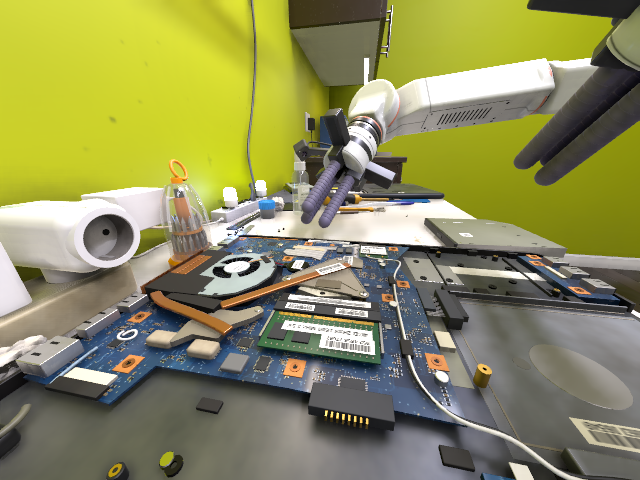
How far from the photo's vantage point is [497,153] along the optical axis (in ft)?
5.545

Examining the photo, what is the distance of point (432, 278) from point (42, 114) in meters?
0.394

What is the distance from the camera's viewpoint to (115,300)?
19.6cm

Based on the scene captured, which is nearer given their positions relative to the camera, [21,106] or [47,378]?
[47,378]

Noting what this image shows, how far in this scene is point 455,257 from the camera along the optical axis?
0.839 ft

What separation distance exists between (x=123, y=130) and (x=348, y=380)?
371 mm

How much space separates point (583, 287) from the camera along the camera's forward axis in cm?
18.7

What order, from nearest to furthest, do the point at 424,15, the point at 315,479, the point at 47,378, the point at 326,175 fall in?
the point at 315,479 < the point at 47,378 < the point at 326,175 < the point at 424,15

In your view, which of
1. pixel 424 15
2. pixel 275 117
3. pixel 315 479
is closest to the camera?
pixel 315 479

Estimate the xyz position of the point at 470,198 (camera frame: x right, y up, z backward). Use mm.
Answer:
(1221, 337, -1831)

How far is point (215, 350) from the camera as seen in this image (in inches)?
4.85

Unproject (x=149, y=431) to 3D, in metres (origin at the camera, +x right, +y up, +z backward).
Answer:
(-0.073, -0.082, -0.096)

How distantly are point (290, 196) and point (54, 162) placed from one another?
19.16 inches

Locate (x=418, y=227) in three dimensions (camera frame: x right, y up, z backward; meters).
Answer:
(0.175, 0.022, -0.400)

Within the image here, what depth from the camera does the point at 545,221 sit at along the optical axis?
5.878ft

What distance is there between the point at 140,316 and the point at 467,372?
0.676ft

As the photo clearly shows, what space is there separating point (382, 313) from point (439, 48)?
2085mm

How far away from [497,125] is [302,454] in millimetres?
2207

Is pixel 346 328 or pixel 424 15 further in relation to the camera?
pixel 424 15

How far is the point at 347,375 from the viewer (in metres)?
0.114

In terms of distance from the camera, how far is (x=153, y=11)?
12.17 inches

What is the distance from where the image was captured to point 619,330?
15.0cm

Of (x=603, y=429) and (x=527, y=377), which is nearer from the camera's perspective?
(x=603, y=429)
